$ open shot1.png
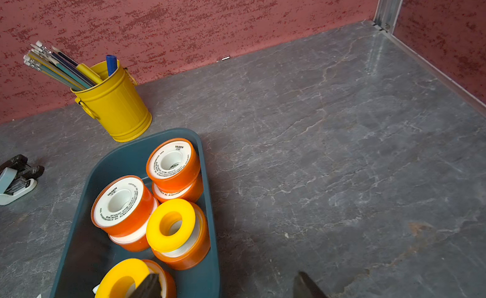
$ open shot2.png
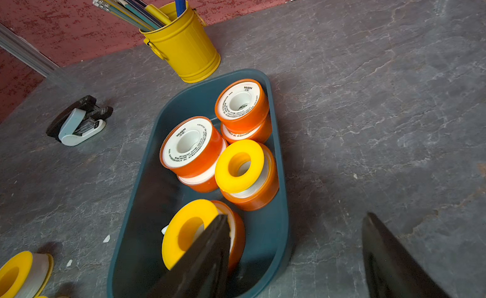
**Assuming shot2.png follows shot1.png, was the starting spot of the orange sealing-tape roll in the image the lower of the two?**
yes

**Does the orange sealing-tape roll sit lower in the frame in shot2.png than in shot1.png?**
no

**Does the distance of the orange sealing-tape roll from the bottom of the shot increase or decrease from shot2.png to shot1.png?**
decrease

